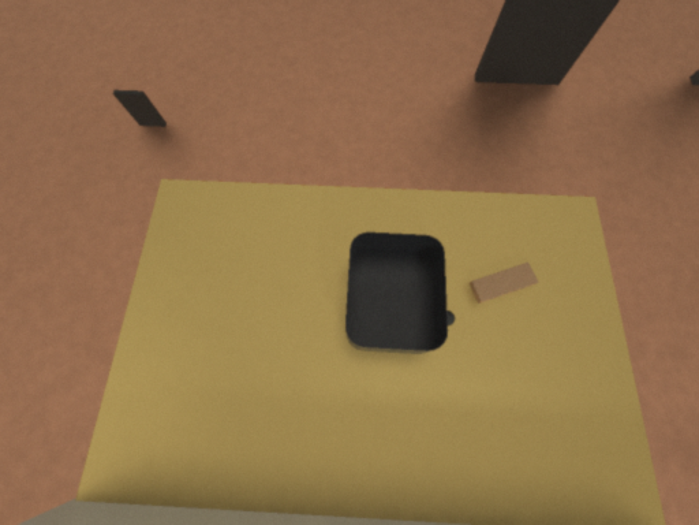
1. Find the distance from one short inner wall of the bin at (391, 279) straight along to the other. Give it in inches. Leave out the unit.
11.3
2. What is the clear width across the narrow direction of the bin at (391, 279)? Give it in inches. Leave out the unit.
9.4
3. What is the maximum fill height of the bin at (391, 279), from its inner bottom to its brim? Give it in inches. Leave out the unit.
4.8
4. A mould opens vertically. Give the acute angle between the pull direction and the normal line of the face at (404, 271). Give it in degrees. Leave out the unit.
0
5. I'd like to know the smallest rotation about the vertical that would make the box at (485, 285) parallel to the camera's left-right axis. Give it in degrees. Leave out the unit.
18
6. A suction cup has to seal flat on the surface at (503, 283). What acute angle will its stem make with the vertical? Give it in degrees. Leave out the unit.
0
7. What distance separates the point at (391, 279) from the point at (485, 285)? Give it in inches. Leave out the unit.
10.2
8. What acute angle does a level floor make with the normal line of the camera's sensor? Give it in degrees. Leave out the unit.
71
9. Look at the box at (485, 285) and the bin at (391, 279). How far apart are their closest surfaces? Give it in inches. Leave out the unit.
3.9
